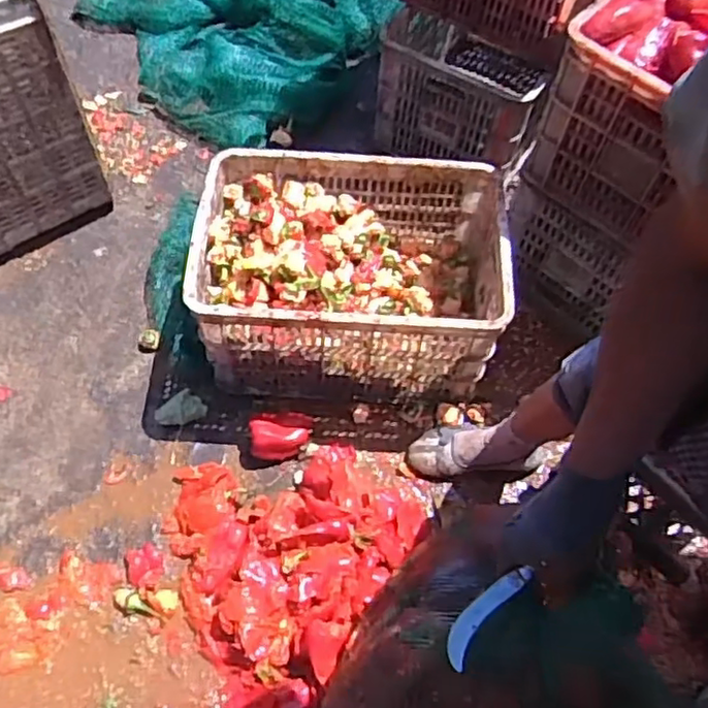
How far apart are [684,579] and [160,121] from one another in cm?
149.8

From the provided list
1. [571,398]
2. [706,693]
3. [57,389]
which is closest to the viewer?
[571,398]

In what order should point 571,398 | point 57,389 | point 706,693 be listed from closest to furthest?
point 571,398 → point 706,693 → point 57,389

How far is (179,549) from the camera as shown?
1129mm

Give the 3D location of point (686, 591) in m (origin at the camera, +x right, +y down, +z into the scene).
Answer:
(0.574, 0.410, 1.148)

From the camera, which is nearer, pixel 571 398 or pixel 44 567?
pixel 571 398

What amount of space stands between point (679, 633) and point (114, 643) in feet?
3.06

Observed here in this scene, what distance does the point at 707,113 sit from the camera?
28.8cm

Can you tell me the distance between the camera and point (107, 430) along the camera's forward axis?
1.25m

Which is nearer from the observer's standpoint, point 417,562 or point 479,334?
point 417,562

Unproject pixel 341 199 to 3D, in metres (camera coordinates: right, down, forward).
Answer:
(-0.024, -0.292, 1.258)

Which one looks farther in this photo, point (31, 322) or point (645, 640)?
point (31, 322)

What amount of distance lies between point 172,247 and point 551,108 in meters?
0.78

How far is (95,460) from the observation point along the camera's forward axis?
1.21m

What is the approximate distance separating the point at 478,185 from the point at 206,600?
0.87 meters

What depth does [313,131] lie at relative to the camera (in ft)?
5.30

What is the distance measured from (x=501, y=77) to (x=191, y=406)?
1.22 metres

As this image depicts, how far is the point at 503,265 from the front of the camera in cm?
112.0

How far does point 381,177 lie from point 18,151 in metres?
0.69

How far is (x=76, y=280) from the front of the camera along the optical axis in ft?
4.65

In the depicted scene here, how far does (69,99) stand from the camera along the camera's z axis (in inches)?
48.47

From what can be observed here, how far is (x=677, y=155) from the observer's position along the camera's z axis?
326 mm

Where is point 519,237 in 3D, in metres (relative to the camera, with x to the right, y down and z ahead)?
(0.332, -0.232, 1.333)
